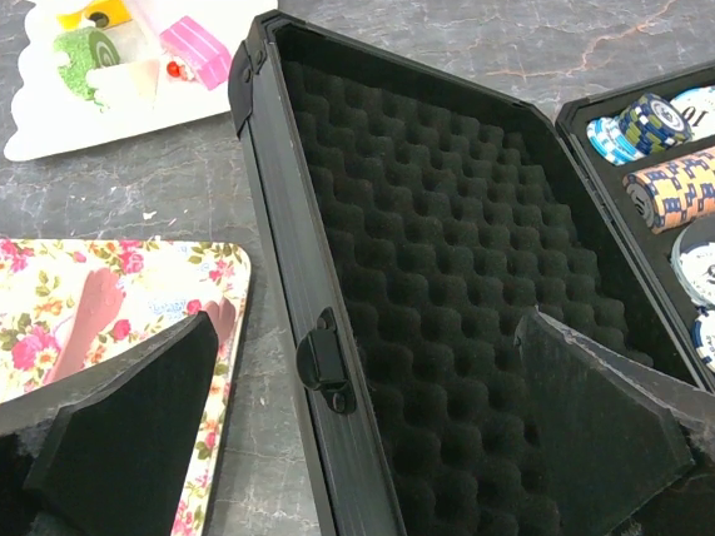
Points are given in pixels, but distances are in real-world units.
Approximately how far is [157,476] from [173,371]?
0.021 m

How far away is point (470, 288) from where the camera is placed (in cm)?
25.2

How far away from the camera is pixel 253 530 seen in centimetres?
32.2

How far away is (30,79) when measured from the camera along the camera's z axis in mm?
492

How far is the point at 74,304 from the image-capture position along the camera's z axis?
0.404 meters

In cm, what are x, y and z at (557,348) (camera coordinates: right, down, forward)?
(4.6, 1.8, 12.2)

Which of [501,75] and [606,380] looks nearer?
[606,380]

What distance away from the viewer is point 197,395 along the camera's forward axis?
0.133 meters

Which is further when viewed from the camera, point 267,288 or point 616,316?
point 267,288

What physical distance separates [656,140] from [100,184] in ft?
1.378

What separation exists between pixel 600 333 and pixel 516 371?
0.074 m

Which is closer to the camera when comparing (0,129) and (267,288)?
(267,288)

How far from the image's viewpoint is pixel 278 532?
319mm

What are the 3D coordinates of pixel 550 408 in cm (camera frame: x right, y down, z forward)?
(4.6, 3.3, 12.7)

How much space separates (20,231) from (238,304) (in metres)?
0.211

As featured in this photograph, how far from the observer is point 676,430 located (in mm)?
76

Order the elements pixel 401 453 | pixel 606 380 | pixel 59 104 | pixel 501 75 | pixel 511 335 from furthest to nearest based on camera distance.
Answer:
pixel 59 104
pixel 501 75
pixel 511 335
pixel 401 453
pixel 606 380

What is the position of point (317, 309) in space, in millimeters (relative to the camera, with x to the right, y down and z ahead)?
(-13, 14, 178)

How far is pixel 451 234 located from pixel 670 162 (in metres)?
0.152

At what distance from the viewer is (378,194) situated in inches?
9.92

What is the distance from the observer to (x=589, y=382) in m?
0.105

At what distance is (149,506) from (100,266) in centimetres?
34.9

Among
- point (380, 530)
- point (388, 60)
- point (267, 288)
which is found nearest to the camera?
point (380, 530)
